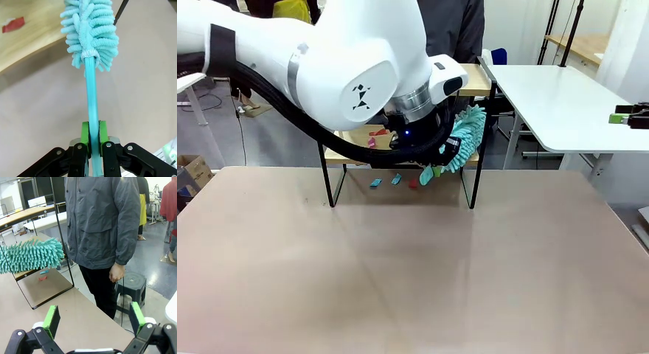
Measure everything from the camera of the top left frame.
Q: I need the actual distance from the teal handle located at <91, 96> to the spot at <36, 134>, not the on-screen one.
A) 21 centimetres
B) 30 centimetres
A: B)
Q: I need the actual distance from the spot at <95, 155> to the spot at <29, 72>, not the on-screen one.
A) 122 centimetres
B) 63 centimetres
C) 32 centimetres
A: C)
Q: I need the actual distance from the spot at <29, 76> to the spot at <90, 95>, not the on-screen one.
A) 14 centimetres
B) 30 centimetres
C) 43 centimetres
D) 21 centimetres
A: B)
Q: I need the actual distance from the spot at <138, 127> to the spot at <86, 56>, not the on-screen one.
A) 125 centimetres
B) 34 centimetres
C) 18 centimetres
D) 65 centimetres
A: B)
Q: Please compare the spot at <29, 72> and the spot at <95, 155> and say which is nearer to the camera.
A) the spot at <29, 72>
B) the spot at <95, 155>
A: B)
